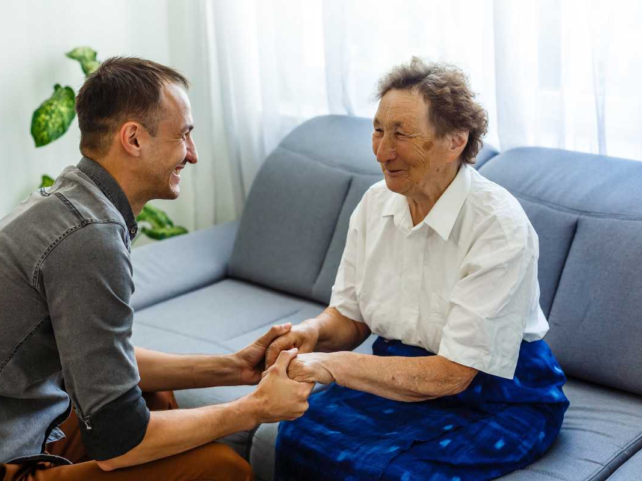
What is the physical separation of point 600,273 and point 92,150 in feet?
4.42

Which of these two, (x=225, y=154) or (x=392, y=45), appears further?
(x=225, y=154)

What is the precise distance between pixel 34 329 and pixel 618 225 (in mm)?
1503

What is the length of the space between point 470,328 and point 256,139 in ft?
6.46

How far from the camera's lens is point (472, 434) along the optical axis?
5.90ft

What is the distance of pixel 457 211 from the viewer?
186cm

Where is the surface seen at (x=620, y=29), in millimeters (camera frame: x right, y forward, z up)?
(873, 2377, 618)

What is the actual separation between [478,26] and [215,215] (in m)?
1.63

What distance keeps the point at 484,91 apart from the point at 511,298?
1193 millimetres

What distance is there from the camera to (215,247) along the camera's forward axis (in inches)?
125

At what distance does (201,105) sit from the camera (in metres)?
3.71

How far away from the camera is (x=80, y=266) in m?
1.47

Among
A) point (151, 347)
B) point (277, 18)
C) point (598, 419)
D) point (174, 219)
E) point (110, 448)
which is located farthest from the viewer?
point (174, 219)

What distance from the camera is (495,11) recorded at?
101 inches

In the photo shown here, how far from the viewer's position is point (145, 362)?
6.55ft

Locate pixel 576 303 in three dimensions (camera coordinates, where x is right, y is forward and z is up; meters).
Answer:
(0.69, 2.20, -0.17)

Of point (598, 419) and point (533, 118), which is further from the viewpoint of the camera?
point (533, 118)

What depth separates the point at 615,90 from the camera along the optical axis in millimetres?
2447

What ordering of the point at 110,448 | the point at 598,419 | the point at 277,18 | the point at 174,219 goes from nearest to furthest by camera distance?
the point at 110,448 → the point at 598,419 → the point at 277,18 → the point at 174,219

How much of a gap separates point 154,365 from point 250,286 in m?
1.05

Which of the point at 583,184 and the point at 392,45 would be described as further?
the point at 392,45

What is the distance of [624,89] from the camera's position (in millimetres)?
2422

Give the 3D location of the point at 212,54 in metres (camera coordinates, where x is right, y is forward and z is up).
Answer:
(-0.48, 3.59, 0.83)
